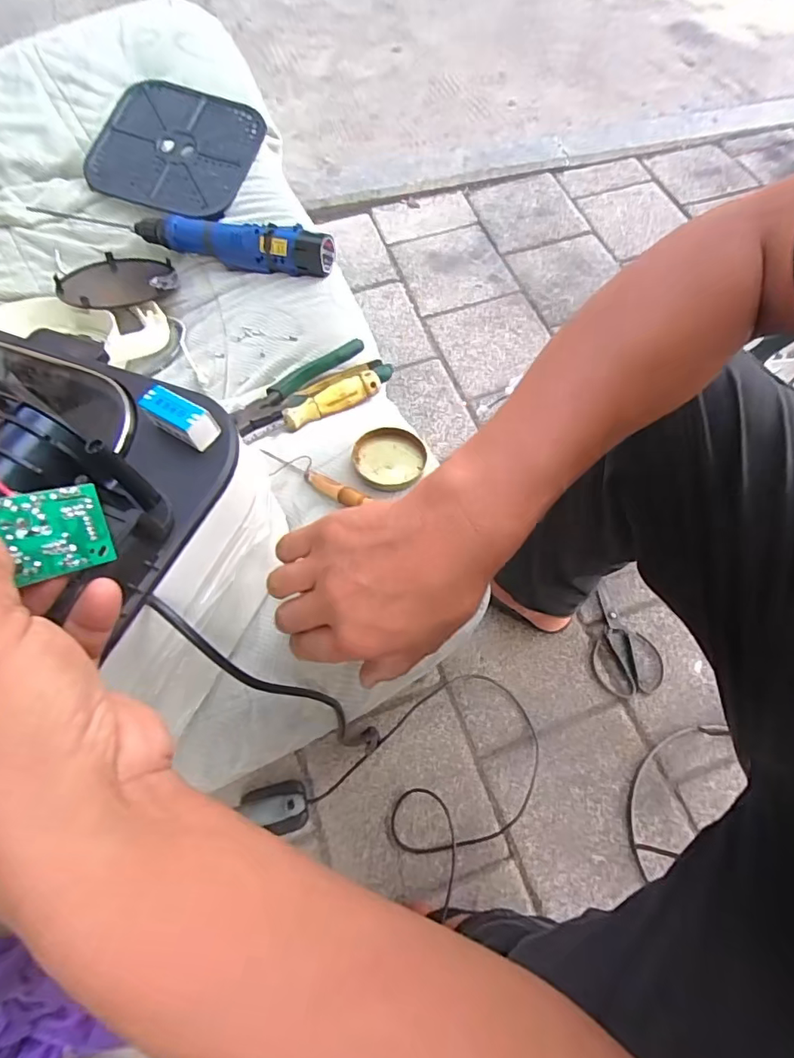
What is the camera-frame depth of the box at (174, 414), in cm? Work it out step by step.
Edge pixels: (142, 394), (216, 440)
Physical size across the view ≈ 5.6 cm
Apparent size = √((216 − 142)² + (440 − 394)²) = 87 px
Focal length ≈ 520 px
Distance = focal length × physical size / apparent size = 520 × 5.6 / 87 = 33.5 cm
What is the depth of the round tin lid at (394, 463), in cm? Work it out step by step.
Edge pixels: (351, 458), (428, 458)
Physical size across the view ≈ 7.0 cm
Apparent size = 428 − 351 = 77 px
Distance = focal length × physical size / apparent size = 520 × 7.0 / 77 = 47.3 cm
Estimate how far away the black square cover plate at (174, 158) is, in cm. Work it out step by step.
Edge pixels: (101, 129), (249, 173)
Physical size across the view ≈ 22.2 cm
Apparent size = √((249 − 101)² + (173 − 129)²) = 154 px
Distance = focal length × physical size / apparent size = 520 × 22.2 / 154 = 75.0 cm
